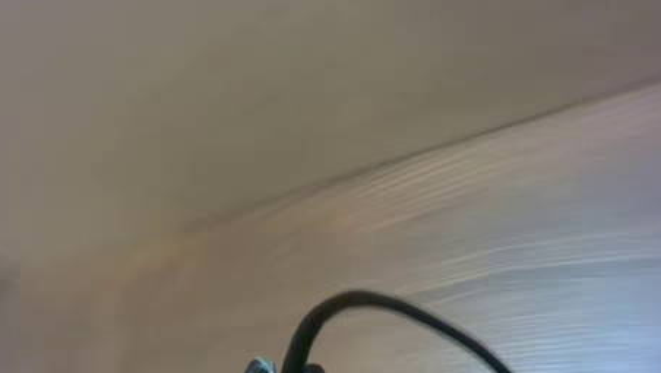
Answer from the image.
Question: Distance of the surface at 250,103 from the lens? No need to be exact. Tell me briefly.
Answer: The range from the camera to the surface at 250,103 is 19 in.

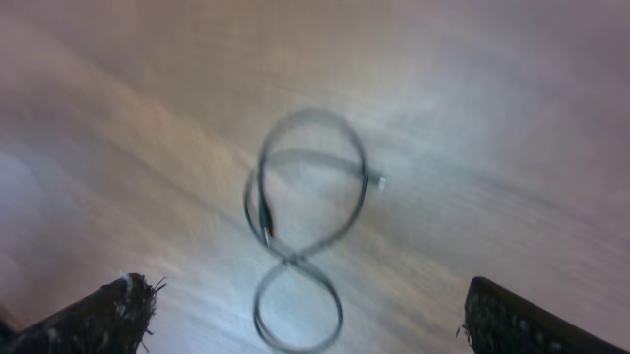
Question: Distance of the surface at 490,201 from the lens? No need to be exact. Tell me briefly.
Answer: The range from the camera to the surface at 490,201 is 13 in.

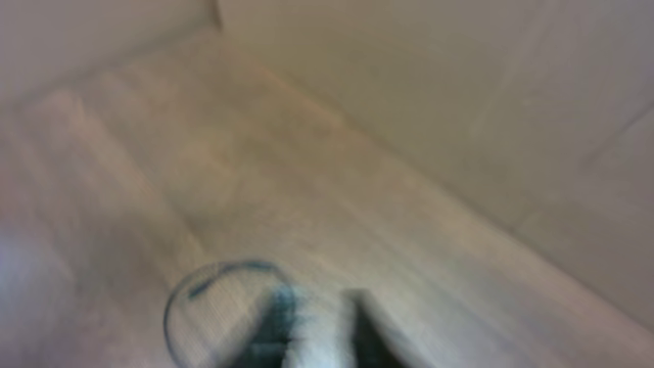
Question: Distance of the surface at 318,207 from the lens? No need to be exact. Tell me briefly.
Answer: The range from the camera to the surface at 318,207 is 23 in.

